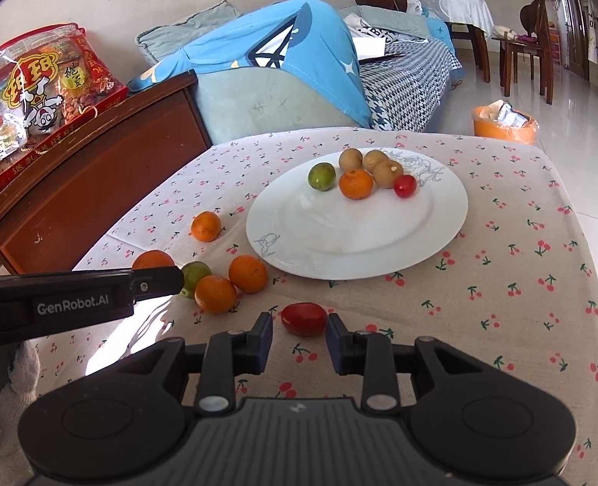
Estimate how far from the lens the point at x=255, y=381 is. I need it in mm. 157 millimeters
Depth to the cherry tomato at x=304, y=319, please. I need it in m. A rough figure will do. 0.16 meters
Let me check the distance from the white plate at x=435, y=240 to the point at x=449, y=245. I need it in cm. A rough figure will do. 2 centimeters
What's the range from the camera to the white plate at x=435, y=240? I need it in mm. 187 millimeters
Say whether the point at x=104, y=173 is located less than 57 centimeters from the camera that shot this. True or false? True
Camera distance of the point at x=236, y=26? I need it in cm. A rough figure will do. 35 centimeters
